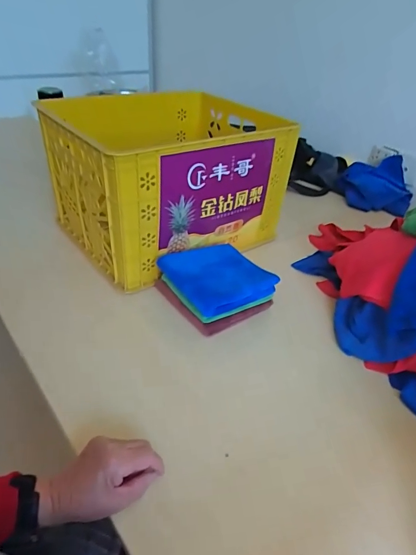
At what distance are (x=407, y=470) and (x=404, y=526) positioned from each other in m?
0.075

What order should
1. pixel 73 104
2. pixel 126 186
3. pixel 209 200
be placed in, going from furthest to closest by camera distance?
pixel 73 104 > pixel 209 200 > pixel 126 186

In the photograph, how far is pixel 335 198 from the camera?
1.314 m

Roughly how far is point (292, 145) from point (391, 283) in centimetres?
40.9

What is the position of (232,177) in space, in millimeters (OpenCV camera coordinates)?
(51, -213, 788)

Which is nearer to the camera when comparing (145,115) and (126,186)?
(126,186)

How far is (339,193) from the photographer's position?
4.471ft

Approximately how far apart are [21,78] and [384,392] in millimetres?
2694

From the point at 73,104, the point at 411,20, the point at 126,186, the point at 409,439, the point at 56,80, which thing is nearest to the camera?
the point at 409,439

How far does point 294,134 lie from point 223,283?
0.415 m

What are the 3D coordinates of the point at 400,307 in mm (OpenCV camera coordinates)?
(322, 51, 619)

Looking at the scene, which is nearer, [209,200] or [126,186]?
[126,186]

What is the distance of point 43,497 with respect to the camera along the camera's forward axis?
40.8 centimetres

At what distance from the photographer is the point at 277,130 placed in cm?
80.9

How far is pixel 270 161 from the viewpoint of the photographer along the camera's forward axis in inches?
33.69

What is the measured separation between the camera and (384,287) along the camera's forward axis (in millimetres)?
660

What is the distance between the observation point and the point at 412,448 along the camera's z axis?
52.8 cm

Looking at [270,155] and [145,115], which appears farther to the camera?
[145,115]

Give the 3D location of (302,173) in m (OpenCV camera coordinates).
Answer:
(0.377, -0.415, 1.480)

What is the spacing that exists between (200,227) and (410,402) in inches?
19.82

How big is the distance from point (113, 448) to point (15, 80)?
8.684 ft

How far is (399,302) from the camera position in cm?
62.3

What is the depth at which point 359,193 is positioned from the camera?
4.354 feet
